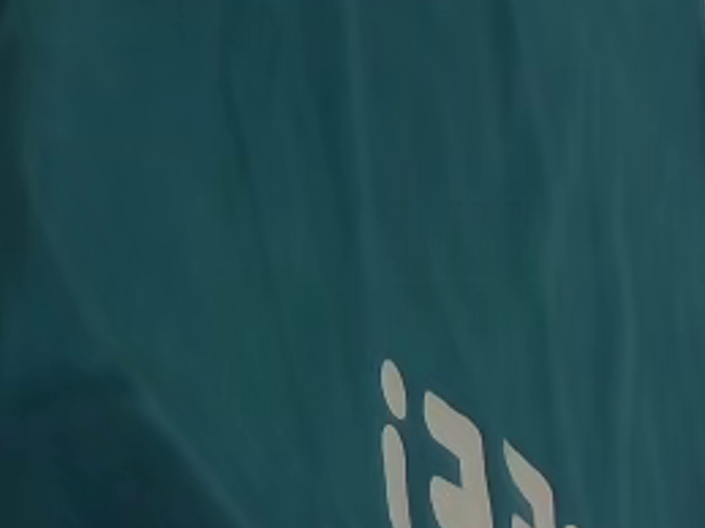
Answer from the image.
> Which is nearest the camera out of the point at x=240, y=47 and the point at x=643, y=254?
the point at x=240, y=47
> Please compute the straight-line distance between the point at x=159, y=137 and the point at x=249, y=330. Measure in mm.
40 millimeters
> Of the point at x=148, y=504 and the point at x=58, y=91, which lies nearer to the camera?
the point at x=148, y=504
> Let me check the distance from the point at x=643, y=254 to the point at x=148, y=504. Measure in mm.
364 millimeters
> For this image, determine the depth of the point at x=230, y=466. Measure in mm.
287 millimeters
> Please tell me the depth of the point at x=249, y=330 as seen from the camera. Measure in mm.
308 millimeters
> Estimate how far from the lens the point at x=159, y=137 is. Measure in mm.
297 millimeters
